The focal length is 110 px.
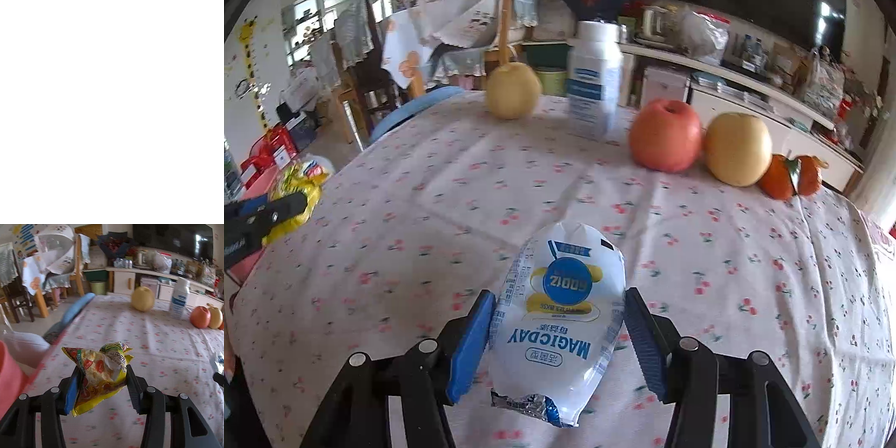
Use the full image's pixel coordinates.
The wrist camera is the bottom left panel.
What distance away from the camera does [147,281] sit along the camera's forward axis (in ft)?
3.72

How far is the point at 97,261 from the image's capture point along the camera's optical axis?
1213 mm

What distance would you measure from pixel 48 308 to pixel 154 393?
1.62m

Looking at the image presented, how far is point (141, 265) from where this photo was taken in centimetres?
109.1

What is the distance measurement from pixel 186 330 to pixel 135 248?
4.574ft

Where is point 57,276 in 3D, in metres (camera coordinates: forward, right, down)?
(1.081, -0.622, -0.700)

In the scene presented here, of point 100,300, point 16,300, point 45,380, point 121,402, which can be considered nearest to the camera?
point 121,402

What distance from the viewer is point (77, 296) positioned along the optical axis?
1599 mm

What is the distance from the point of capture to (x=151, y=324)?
0.30 m

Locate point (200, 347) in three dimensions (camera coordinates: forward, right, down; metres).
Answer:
(0.234, 0.235, 0.028)

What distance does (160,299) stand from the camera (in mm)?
1234

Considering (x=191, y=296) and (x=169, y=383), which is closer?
(x=169, y=383)

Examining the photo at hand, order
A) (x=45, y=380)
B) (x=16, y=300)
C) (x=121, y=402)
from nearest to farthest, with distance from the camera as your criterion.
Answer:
1. (x=121, y=402)
2. (x=45, y=380)
3. (x=16, y=300)

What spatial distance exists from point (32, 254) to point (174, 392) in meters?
1.95

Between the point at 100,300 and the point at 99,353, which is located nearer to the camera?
the point at 99,353

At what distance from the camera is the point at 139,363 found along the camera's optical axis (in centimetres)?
20.8

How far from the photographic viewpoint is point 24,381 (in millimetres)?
186

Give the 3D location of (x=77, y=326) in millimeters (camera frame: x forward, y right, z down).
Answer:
(293, -91, -26)

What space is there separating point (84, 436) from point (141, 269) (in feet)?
4.51

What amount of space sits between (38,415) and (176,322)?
41.2 cm

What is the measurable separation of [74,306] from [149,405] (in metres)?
0.35

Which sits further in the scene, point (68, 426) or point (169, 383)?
point (169, 383)

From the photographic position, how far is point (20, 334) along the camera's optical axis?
24.8 centimetres
